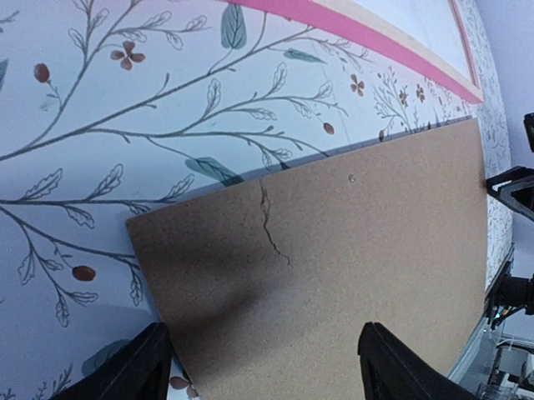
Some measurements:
Q1. Align with the board at (350,250): left or right?
A1. In this image, the board at (350,250) sits on the gripper's right.

Q2. Along the approach direction, how far is the board at (350,250) past the fingertips?
A2. Ignoring sideways offset, the board at (350,250) is ahead of the fingertips along the gripper's pointing direction by 5.7 cm.

